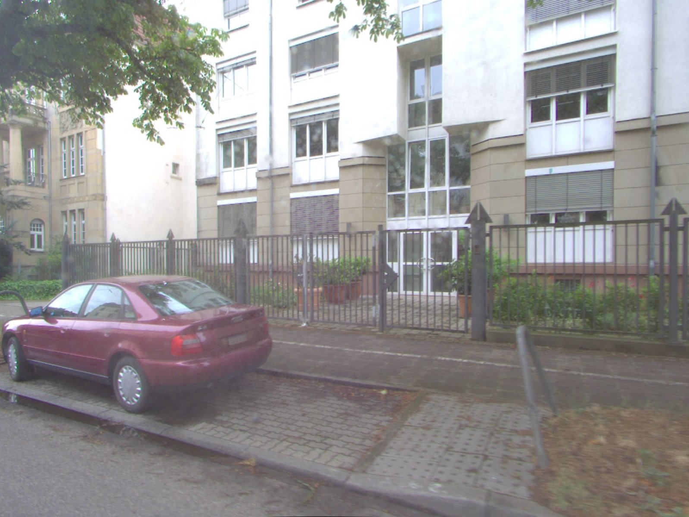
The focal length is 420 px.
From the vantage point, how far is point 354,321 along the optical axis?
9.69 metres

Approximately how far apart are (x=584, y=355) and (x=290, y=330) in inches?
205

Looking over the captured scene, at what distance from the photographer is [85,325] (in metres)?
4.85

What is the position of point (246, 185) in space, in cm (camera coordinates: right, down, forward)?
(-414, -292, 1756)

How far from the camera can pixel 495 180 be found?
13.1m

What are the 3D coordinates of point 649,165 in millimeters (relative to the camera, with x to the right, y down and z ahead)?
(7836, -2301, 11464)

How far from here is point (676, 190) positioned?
1123 cm

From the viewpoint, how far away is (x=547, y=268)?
12.3 meters

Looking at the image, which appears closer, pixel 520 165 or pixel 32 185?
pixel 520 165

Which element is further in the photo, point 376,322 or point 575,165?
point 575,165

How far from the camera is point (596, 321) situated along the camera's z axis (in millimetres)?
6933

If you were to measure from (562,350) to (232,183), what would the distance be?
47.7 feet

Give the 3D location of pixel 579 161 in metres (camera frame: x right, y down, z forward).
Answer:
(6.45, -2.56, 12.15)

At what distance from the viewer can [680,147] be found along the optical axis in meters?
11.2

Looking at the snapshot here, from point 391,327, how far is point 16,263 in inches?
923

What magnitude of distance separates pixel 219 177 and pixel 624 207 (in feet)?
47.6

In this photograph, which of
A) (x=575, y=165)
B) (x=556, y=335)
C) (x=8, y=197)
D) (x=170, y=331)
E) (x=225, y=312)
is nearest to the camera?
(x=170, y=331)

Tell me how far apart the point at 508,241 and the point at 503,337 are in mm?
6245

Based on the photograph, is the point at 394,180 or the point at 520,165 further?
the point at 394,180

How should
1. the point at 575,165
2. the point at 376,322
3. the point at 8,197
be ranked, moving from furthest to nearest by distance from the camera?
the point at 8,197 → the point at 575,165 → the point at 376,322

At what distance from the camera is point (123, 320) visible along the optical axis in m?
4.58

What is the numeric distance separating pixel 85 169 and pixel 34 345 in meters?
24.2

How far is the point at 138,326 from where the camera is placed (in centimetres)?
446
